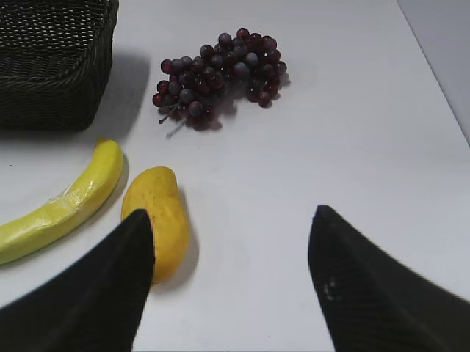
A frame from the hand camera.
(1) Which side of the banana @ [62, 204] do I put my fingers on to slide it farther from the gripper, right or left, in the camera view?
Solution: right
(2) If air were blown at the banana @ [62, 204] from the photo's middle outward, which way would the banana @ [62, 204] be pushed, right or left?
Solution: left
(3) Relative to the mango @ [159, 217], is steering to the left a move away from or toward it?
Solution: toward
